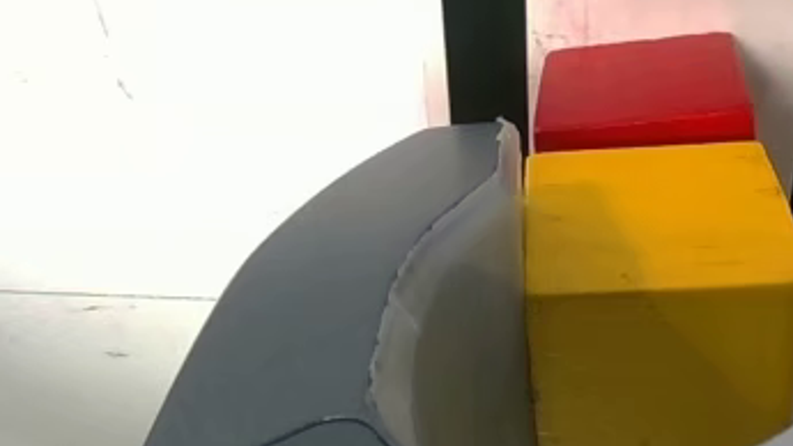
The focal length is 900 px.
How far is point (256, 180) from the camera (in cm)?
21.9
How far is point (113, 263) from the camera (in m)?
0.236
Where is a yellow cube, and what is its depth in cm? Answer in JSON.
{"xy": [665, 254], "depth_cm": 12.3}
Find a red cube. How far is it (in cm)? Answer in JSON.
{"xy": [670, 88], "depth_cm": 16.6}
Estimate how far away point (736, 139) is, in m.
0.156
